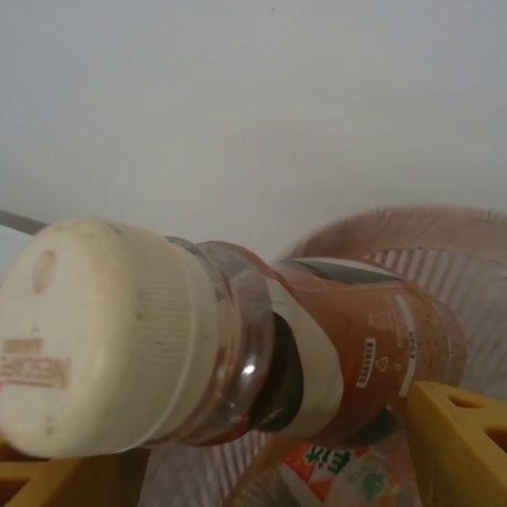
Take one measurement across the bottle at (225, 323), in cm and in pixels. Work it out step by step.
True size ≈ 3.6 cm
Opposite edges: (225, 243), (225, 440)
Size in the image = 440 - 243 = 197 px
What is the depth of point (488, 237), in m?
0.161
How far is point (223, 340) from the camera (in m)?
0.066
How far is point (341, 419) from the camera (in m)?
0.094
